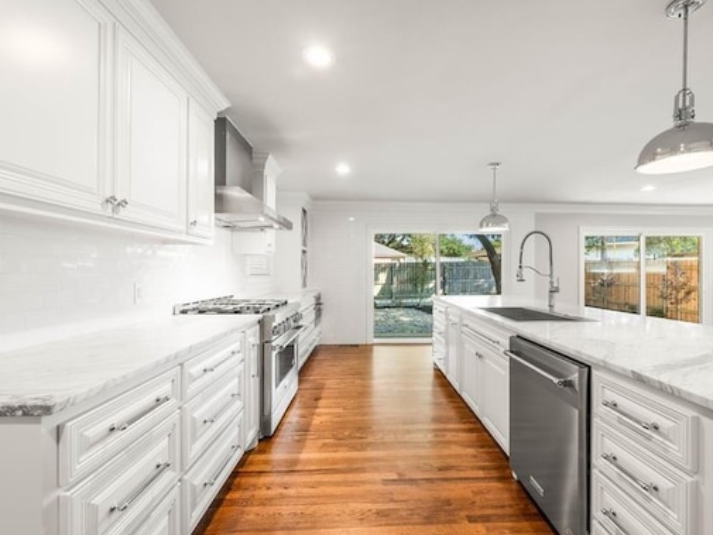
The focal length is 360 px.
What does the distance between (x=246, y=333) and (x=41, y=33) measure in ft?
5.38

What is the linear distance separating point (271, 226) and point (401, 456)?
228cm

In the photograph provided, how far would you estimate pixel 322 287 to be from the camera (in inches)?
244

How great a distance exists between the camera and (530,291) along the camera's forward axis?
6.35 meters

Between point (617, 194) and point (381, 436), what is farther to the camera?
point (617, 194)

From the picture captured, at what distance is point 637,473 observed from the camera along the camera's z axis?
113 centimetres

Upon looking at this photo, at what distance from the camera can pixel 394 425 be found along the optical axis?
287 centimetres

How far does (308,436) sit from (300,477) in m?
0.52

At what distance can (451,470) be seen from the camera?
2.20 m

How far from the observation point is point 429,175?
4415 mm

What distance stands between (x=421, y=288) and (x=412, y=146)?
11.1 feet

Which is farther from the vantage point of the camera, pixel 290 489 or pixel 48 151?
pixel 290 489

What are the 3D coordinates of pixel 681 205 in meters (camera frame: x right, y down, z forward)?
(5.93, -1.13, 6.25)

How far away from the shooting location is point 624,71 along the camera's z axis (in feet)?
6.40

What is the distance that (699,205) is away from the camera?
620 cm

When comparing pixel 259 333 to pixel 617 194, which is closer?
pixel 259 333

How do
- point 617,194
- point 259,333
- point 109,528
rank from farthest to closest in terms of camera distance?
point 617,194, point 259,333, point 109,528

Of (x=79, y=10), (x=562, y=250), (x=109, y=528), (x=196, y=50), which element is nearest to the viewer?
(x=109, y=528)

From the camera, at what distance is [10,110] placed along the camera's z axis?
1.13m

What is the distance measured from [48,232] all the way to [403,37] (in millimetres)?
1814

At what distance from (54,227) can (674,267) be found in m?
8.69

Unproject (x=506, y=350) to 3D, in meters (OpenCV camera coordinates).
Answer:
(0.92, 0.51, 2.16)

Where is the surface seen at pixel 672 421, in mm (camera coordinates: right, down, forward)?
(925, 449, 1003)
